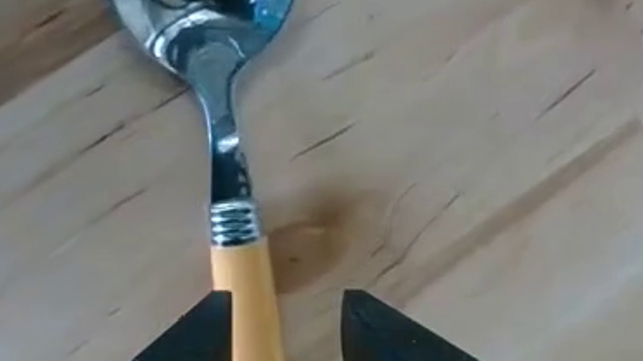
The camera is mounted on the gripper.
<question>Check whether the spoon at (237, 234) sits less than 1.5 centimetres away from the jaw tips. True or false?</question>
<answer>False.</answer>
